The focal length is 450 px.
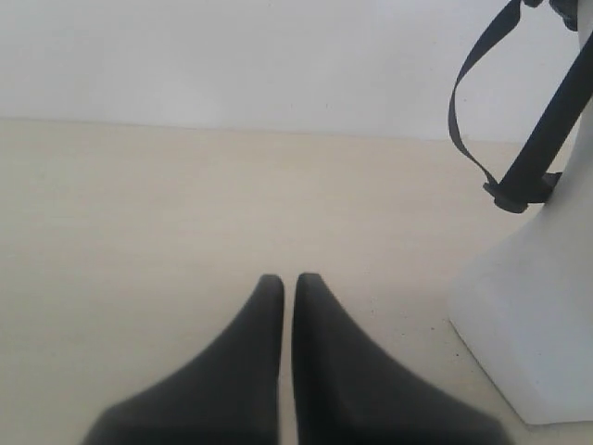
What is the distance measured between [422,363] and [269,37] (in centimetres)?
45.2

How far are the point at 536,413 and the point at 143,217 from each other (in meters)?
0.38

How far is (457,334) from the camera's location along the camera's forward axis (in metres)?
0.37

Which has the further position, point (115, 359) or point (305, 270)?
point (305, 270)

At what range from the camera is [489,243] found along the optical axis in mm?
487

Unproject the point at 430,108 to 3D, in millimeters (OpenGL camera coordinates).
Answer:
(205, 140, -695)

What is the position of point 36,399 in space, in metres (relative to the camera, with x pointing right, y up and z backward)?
(-0.166, -0.127, -0.296)

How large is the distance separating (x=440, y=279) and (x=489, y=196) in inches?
7.81

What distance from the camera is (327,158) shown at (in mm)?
635

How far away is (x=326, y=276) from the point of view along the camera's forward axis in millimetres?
421

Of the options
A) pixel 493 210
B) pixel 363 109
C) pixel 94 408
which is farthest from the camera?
pixel 363 109

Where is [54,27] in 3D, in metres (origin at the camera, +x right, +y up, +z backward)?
(-0.303, 0.219, -0.580)

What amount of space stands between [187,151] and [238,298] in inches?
11.45

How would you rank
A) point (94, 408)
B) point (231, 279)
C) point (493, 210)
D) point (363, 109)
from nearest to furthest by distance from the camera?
point (94, 408)
point (231, 279)
point (493, 210)
point (363, 109)

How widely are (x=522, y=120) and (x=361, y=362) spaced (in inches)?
29.34

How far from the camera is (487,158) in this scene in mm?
677

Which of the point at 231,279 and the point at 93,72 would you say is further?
the point at 93,72

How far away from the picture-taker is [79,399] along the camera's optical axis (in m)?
0.30

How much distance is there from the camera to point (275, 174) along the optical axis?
1.906ft

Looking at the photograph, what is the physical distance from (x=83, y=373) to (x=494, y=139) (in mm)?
665

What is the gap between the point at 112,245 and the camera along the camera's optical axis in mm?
436

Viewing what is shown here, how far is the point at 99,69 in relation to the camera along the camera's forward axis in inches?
24.22

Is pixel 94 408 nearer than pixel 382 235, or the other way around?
pixel 94 408
